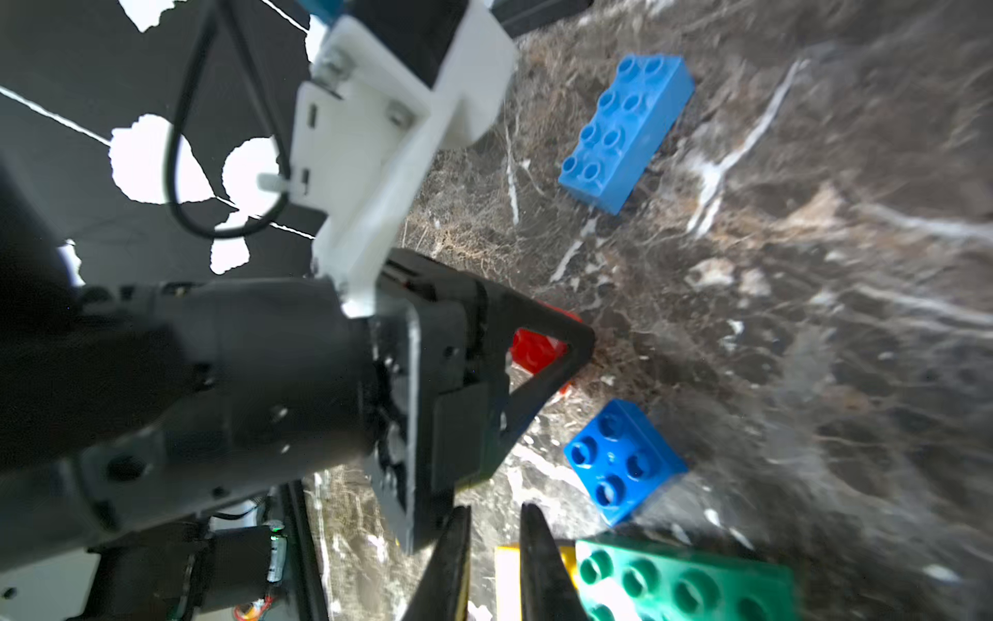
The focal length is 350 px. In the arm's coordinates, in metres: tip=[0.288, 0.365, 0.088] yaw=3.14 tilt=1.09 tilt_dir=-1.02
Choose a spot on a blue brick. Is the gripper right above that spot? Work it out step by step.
Blue brick: at (639, 108)
Where the gripper would land: (600, 507)
Offset right in the image ~ 0.043 m
Offset up in the image ~ 0.154 m
Image right, in the arm's axes = (cos(yaw), sin(yaw)) = (cos(3.14), sin(3.14)) = (-1.000, 0.002)
Image up, in the arm's axes = (-sin(yaw), cos(yaw)) = (-0.002, -1.000)
Move = offset right * image right + offset up * image up = 0.043 * (-1.000, 0.002) + 0.154 * (-0.002, -1.000) = (-0.043, -0.154) m
Goal = tip + move = (0.288, 0.365) + (-0.043, -0.154) = (0.245, 0.211) m
Distance to move = sqrt((-0.043)**2 + (-0.154)**2) = 0.160 m
Lined up (within 0.02 m)? 0.160 >= 0.02, so no
